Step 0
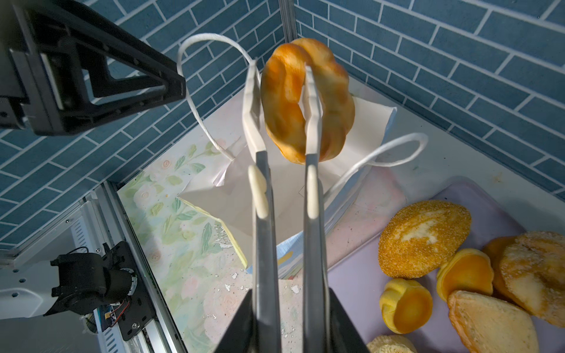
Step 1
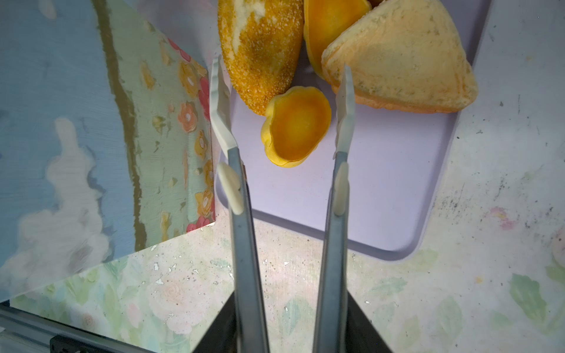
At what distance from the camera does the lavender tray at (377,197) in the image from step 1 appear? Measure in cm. 24.3
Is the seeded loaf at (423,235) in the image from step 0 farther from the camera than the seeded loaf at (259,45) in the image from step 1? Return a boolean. true
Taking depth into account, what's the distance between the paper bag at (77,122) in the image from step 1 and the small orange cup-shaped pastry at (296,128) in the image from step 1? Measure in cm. 17.2
